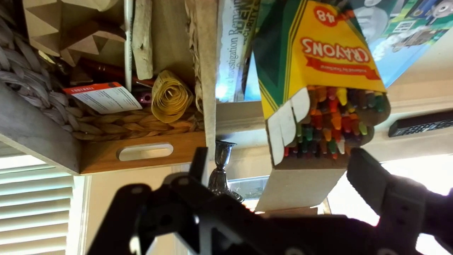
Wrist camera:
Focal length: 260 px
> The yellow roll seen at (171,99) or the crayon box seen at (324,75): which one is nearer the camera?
crayon box
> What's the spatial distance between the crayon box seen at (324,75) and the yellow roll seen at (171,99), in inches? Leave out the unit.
8.8
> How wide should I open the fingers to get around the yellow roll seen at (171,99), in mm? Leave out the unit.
56
